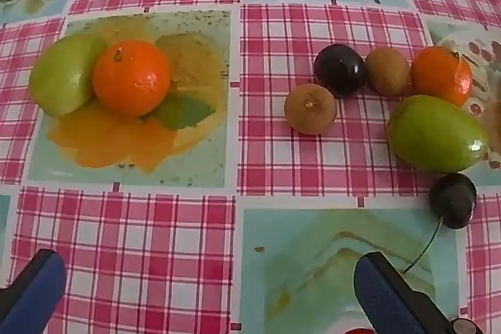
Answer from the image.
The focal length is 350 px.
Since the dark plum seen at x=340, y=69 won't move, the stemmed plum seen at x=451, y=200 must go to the left in the image to meet it.
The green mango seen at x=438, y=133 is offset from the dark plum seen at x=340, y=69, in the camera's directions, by 39 millimeters to the right, 33 millimeters down and 28 millimeters back.
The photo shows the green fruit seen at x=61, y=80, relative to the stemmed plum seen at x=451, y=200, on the left.
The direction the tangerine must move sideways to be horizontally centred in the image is right.
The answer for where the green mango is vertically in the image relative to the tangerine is down.
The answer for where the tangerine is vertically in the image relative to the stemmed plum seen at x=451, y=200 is up.
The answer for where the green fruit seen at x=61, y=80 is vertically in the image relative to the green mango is up.
